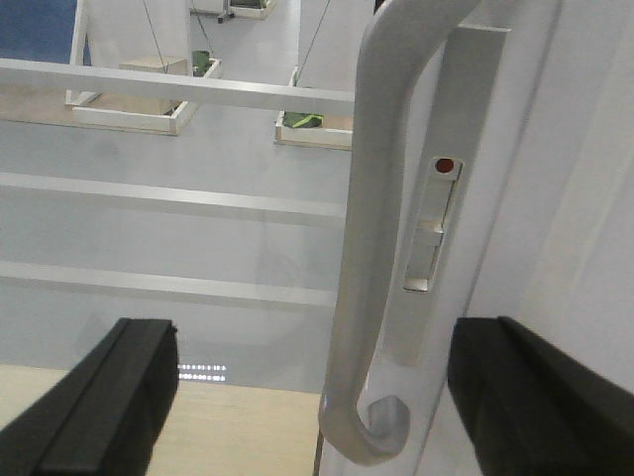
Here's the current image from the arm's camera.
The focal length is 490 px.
### Could you tell me how far apart the curved grey handle at column 374, row 198 and point column 581, row 94 really are? Measure in millimeters.
120 mm.

### Between point column 590, row 382 and point column 132, row 416, how far is it? Measure in millimeters.
81 mm.

### Based on this photo, what's the distance between point column 526, row 350 and point column 460, row 439? Measure in millimeters.
364 mm.

